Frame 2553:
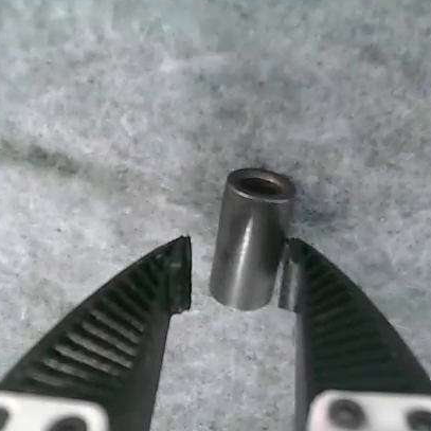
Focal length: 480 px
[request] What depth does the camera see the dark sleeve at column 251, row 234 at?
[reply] roughly 11.6 cm
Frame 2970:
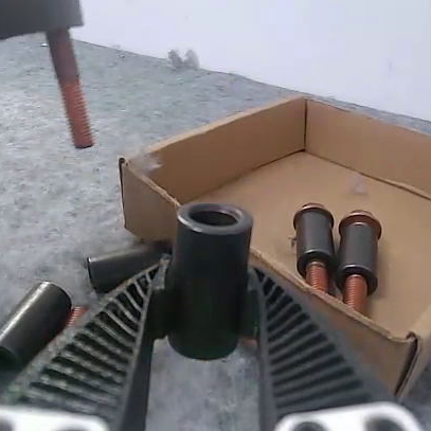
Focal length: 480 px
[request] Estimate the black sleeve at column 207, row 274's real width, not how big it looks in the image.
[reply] roughly 1.9 cm
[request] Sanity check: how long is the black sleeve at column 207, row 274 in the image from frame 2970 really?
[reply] roughly 3.6 cm
